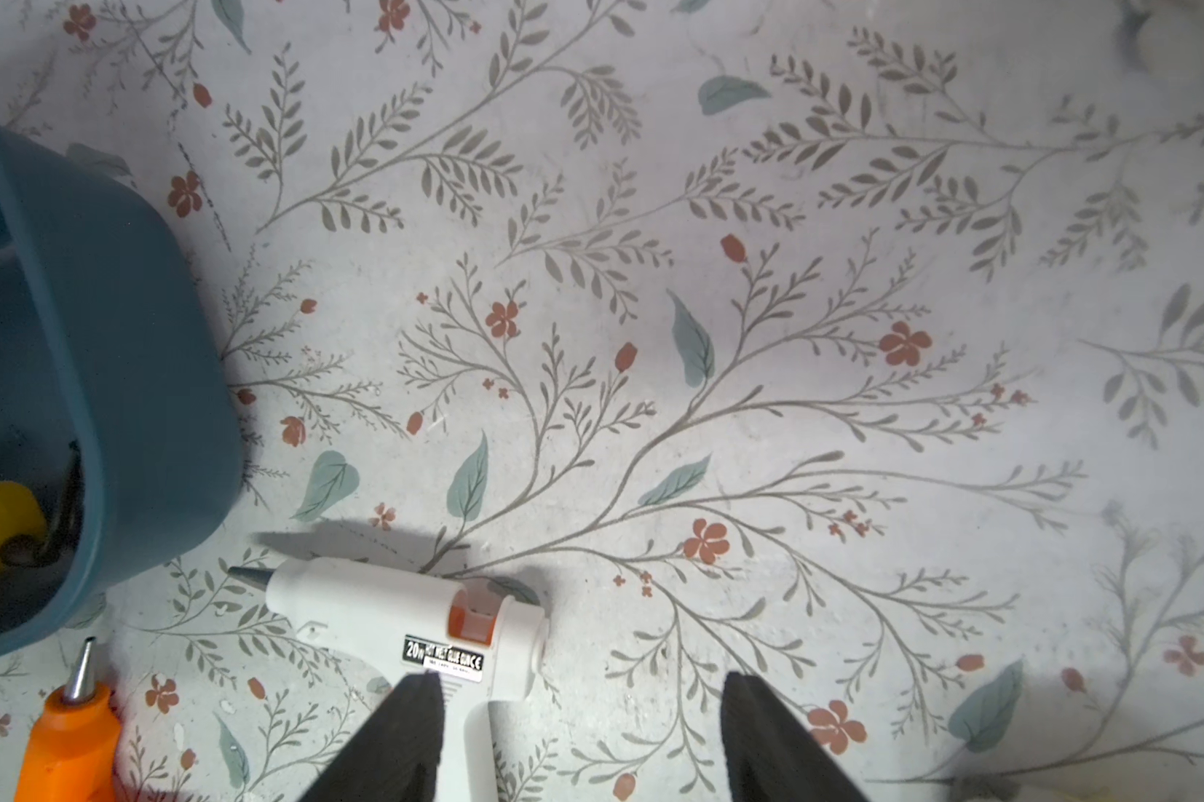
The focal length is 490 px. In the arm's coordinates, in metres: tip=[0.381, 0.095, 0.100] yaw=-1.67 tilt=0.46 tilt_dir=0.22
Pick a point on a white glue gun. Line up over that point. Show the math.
White glue gun: at (413, 623)
Going straight down, the gripper lands at: (619, 567)
Error right in the picture ≈ -0.071 m
Error up in the picture ≈ -0.016 m
Picture right, in the arm's axes = (cos(yaw), sin(yaw)) = (cos(-1.67), sin(-1.67)) = (-0.099, -0.995)
Picture up, in the arm's axes = (-sin(yaw), cos(yaw)) = (0.995, -0.099)
Move = error right × picture right + error up × picture up = -0.071 × (-0.099, -0.995) + (-0.016) × (0.995, -0.099) = (-0.009, 0.072) m
Goal = tip + move = (0.381, 0.095) + (-0.009, 0.072) = (0.372, 0.167) m
Length of the move = √((-0.009)² + 0.072²) = 0.073 m
Lined up already (within 0.02 m)? 0.073 ≥ 0.02, so no
